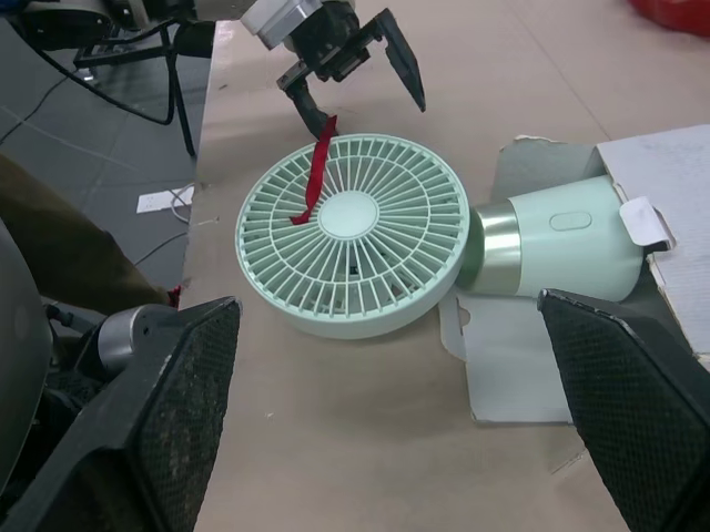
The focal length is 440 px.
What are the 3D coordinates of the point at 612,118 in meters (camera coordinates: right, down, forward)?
(0.241, -0.139, 0.403)

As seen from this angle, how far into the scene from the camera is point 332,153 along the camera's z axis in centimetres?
29.1

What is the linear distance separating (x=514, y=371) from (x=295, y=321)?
0.138 meters

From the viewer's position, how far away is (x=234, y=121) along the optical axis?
0.447 meters

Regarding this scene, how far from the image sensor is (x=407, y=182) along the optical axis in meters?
0.266

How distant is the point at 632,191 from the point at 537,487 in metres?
0.170

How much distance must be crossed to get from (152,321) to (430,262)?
33.3cm

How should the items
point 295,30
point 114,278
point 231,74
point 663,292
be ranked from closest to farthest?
point 663,292 < point 295,30 < point 231,74 < point 114,278

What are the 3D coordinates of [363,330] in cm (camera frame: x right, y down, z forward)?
(0.4, 3.5, 23.4)

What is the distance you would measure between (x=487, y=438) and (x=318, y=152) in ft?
0.670

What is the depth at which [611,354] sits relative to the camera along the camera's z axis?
73 millimetres

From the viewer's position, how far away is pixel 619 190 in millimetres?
243

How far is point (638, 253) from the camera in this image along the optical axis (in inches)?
9.35

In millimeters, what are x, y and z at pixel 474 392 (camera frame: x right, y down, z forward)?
(71, 77, 261)

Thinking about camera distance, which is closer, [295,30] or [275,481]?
[275,481]

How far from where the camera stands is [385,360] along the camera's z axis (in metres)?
0.280

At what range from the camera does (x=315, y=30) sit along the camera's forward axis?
1.023ft

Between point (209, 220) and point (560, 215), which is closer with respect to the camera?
point (560, 215)

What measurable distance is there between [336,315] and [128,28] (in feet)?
0.809

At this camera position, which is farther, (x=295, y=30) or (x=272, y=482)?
(x=295, y=30)

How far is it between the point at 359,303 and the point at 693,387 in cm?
17.7

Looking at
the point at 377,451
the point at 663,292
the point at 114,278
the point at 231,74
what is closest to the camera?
the point at 663,292

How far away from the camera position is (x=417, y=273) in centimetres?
23.9
